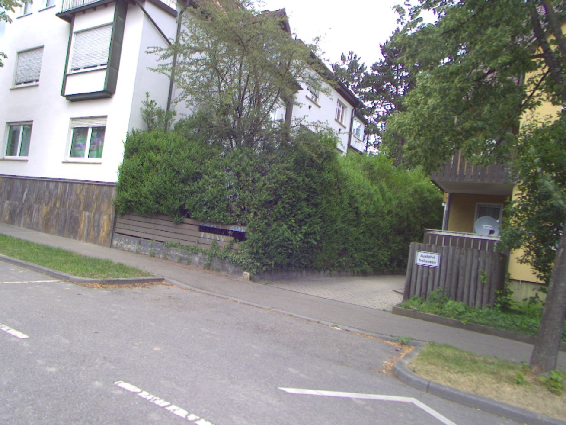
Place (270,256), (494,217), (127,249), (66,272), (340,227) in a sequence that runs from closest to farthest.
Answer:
(66,272)
(270,256)
(127,249)
(340,227)
(494,217)

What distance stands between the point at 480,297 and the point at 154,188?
348 inches

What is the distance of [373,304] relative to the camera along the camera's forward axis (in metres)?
10.1

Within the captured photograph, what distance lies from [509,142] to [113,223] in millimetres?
11094

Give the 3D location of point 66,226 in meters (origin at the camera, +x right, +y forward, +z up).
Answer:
(-7.84, 14.75, -0.48)

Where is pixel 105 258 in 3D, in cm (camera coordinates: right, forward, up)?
(-486, 1125, -122)

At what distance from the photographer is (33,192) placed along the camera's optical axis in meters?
16.1

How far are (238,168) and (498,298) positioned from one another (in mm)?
6691

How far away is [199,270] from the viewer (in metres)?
11.3

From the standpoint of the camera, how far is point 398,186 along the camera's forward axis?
25072 mm

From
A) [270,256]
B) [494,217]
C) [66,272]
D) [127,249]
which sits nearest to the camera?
[66,272]

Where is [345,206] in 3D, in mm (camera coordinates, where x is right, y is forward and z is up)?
(2170, 15372, 215)

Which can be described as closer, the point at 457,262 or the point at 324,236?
the point at 457,262

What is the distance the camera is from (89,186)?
47.1 feet

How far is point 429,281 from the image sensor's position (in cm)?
991

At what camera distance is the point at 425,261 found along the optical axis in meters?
9.95

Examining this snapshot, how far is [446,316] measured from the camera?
869cm

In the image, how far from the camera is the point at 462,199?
17.1m

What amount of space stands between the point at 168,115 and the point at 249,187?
16.9 feet

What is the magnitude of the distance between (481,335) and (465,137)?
12.2 ft

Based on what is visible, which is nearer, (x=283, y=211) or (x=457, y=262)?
(x=457, y=262)

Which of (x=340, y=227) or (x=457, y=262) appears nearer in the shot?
(x=457, y=262)

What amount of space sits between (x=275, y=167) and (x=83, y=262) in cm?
538
